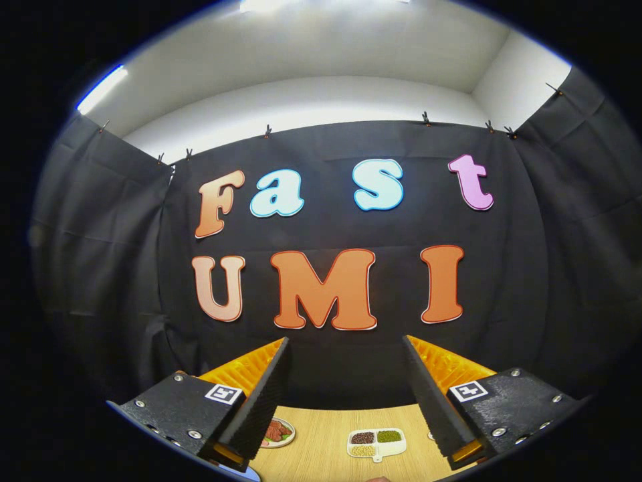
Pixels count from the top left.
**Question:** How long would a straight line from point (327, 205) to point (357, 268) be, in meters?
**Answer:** It comes to 0.270 meters.

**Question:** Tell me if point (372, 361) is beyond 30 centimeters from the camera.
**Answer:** yes

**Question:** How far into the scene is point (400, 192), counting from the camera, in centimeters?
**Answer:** It's roughly 70.8 centimeters from the lens.

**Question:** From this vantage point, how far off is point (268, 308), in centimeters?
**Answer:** I'd estimate 71.6 centimeters.

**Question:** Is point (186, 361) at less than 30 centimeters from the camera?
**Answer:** no

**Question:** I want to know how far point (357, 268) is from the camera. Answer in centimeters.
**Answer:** 67.3 centimeters.

